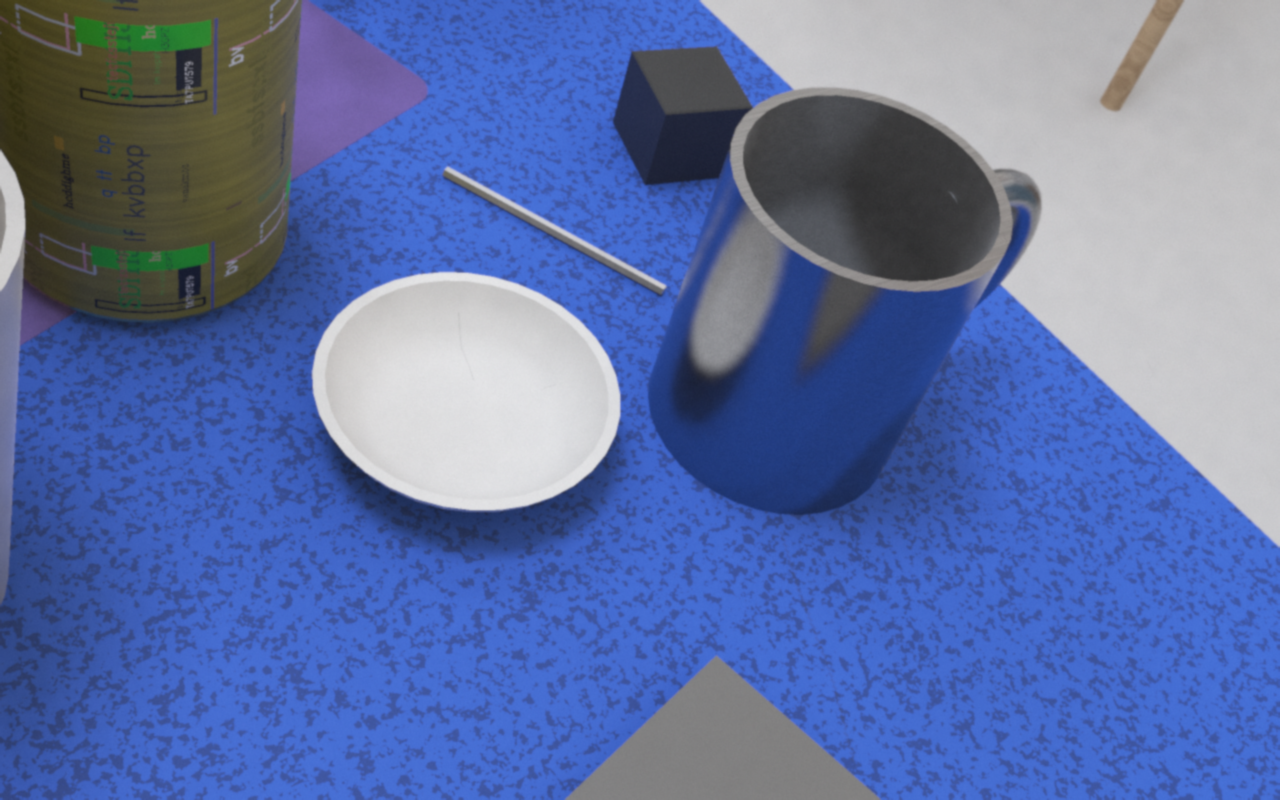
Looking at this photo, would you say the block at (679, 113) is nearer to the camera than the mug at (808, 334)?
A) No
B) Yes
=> A) No
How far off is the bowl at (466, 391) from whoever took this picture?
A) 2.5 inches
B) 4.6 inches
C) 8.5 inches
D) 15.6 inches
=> D) 15.6 inches
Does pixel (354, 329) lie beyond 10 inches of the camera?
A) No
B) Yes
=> B) Yes
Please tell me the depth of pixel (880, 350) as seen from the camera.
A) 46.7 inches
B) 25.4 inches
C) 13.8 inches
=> C) 13.8 inches
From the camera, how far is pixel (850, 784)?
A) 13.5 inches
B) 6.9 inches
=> A) 13.5 inches
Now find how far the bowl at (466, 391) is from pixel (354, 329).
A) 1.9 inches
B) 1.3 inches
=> B) 1.3 inches
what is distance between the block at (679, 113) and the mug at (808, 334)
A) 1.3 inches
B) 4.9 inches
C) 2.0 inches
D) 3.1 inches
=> B) 4.9 inches
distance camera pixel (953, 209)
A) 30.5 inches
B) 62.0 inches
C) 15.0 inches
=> C) 15.0 inches
